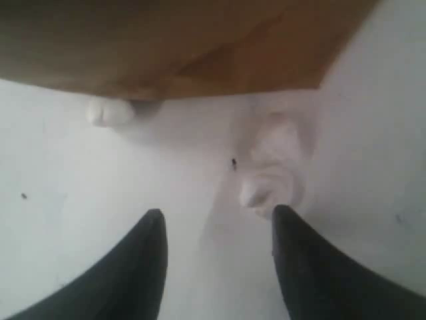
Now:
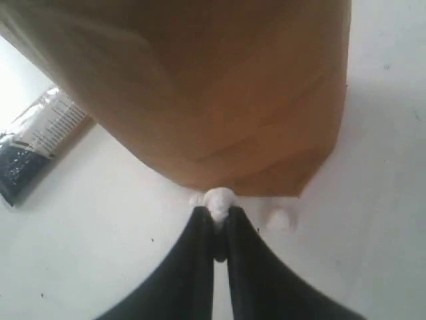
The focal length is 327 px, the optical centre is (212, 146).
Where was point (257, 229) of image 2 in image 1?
[231, 163]
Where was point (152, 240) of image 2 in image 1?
[29, 199]
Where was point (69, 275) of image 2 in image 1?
out of view
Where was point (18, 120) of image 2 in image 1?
out of view
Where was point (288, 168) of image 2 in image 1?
[306, 25]
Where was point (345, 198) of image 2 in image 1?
[415, 84]
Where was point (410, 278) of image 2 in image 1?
out of view
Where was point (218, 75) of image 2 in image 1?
out of view
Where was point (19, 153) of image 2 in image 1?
out of view
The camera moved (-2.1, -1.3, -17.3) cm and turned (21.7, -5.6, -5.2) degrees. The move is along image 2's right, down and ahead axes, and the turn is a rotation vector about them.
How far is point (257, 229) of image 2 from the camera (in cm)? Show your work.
Same point in image 1: (231, 163)
Lens distortion: small
With the camera's turn undone = (231, 163) rotated by (-21.7, 5.6, 5.2) degrees = (259, 301)
Disparity in y = 301 - 229 = 72 px
Pixels from centre = 301 - 146 = 155 px
Depth = (focal length * move down - pixels from centre * move ahead) / disparity = (327 * (-1.3) - 155 * (-17.3)) / 72 = (-425.1 - (-2681.5)) / 72 = 2256.4 / 72 = 31.3 cm
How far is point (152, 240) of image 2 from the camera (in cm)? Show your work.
Same point in image 1: (29, 199)
Lens distortion: small
With the camera's turn undone = (29, 199) rotated by (-21.7, 5.6, 5.2) degrees = (38, 316)
Disparity in x = 38 - 152 = -114 px
Pixels from centre = 38 - 212 = -174 px
Depth = (focal length * move right - pixels from centre * move ahead) / disparity = (327 * (-2.1) - (-174) * (-17.3)) / (-114) = (-686.7 - 3010.2) / (-114) = -3696.9 / (-114) = 32.4 cm
